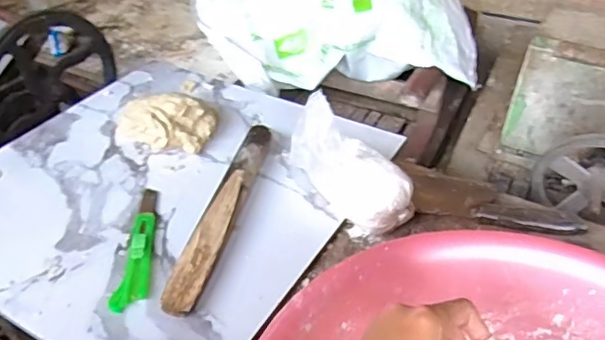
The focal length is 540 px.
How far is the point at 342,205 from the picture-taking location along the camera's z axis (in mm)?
669

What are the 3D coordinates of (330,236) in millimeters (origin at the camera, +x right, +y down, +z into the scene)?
(33, 78, 638)

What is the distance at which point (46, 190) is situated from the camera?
710 millimetres

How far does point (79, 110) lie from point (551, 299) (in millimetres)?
721

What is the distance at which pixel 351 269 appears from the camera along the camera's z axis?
0.465m

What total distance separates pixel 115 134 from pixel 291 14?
0.671 metres

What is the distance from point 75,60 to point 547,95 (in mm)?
826

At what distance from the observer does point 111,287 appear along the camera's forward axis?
0.579 meters

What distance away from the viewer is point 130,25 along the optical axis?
157.4cm

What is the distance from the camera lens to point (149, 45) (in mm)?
1495

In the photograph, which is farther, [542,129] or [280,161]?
[542,129]

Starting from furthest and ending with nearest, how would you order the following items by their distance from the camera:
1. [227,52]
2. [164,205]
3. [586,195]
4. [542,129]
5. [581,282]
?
1. [227,52]
2. [542,129]
3. [586,195]
4. [164,205]
5. [581,282]

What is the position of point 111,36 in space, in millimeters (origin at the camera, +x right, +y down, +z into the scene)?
(-533, -372, 1520)

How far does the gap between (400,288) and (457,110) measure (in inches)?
44.57

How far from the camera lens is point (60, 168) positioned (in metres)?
0.744

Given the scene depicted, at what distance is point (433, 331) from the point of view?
31.5cm

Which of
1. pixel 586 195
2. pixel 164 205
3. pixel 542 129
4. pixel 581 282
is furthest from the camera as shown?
pixel 542 129

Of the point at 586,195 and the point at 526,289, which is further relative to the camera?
the point at 586,195

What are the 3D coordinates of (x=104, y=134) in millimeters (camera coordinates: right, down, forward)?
(-294, -52, 811)

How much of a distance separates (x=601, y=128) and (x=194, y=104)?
700 mm

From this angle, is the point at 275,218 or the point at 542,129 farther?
the point at 542,129

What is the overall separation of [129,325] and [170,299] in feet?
0.161

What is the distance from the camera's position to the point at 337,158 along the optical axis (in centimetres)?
65.0
